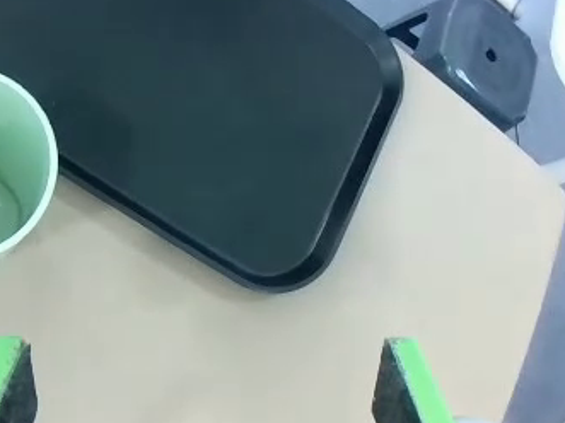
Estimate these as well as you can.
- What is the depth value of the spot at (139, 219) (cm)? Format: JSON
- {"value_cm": 41.1}
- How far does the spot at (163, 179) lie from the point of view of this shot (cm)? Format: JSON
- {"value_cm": 43.8}
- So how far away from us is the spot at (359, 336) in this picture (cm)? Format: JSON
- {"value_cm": 48.9}
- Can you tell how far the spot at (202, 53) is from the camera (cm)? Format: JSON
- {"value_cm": 46.9}
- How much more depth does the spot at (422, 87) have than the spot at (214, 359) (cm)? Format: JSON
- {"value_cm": 12.9}
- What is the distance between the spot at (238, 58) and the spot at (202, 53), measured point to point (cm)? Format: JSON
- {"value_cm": 3.0}
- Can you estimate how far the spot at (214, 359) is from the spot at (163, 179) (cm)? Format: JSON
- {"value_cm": 13.4}
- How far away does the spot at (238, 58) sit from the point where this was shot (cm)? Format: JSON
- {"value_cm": 48.2}
